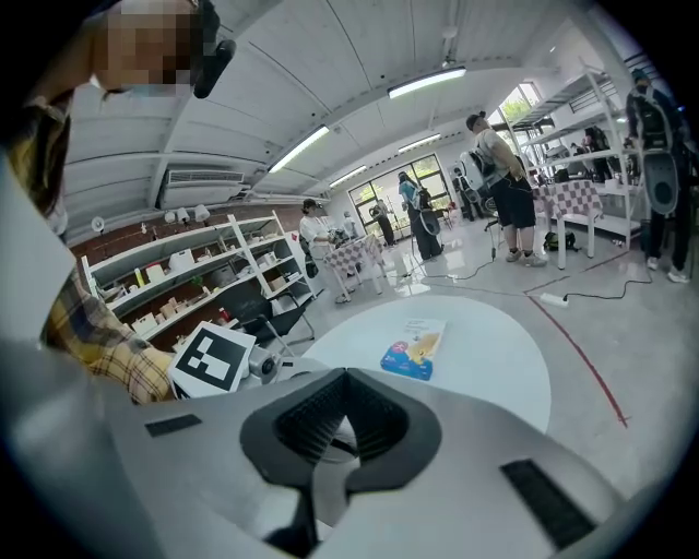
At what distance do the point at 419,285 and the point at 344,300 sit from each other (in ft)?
3.854

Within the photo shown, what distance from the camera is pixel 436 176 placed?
14.541 ft

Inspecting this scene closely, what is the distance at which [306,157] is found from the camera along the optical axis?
2.897 meters

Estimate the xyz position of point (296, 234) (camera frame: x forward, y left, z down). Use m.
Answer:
(3.472, 1.166, -1.173)

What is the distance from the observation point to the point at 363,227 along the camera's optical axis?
5.378m

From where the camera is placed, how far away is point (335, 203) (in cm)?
518.9

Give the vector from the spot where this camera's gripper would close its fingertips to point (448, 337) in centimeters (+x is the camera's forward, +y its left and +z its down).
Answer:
(17.3, -19.6, 4.4)

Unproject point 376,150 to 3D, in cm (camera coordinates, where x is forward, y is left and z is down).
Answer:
(330.4, -65.9, -332.8)

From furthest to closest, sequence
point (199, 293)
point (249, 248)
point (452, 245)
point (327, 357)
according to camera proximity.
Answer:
point (452, 245) > point (249, 248) > point (199, 293) > point (327, 357)

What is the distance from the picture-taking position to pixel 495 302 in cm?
109.2

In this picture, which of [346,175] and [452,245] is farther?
[346,175]

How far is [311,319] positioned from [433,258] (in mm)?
2296

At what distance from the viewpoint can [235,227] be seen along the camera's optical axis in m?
2.073

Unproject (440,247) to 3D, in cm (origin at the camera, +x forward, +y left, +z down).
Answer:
(279.7, -170.3, -74.0)

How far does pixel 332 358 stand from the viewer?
0.370 metres

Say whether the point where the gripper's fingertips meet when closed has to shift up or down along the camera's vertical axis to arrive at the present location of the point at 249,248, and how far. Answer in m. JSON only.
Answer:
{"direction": "up", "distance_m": 0.643}

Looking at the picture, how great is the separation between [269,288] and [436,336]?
2.561m

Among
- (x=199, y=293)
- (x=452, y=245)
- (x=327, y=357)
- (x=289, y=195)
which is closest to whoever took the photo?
(x=327, y=357)

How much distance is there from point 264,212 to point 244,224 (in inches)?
52.38

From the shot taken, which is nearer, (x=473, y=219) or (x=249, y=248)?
(x=249, y=248)

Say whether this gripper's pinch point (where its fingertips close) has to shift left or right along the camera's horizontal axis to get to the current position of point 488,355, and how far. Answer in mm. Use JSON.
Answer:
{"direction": "right", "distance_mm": 227}

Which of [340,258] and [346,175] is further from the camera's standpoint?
[346,175]

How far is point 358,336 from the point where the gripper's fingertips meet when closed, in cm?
31.2

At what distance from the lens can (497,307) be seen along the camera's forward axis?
1.042 meters

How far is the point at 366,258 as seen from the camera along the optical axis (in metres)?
2.099

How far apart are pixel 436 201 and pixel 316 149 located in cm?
412.1

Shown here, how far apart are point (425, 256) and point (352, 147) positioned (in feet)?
9.869
